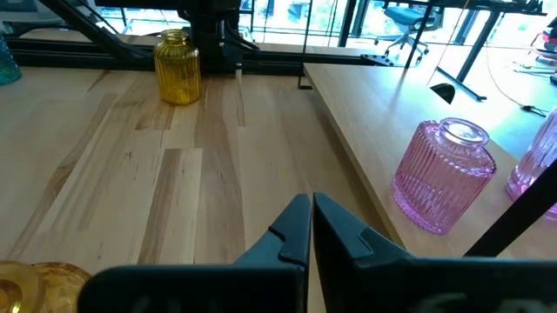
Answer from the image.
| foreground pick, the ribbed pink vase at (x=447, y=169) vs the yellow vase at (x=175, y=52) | The ribbed pink vase |
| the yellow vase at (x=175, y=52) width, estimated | 0.06 metres |
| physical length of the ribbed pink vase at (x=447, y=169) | 0.09 metres |
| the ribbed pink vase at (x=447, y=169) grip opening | 0.06 metres |
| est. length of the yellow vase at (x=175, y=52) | 0.10 metres |
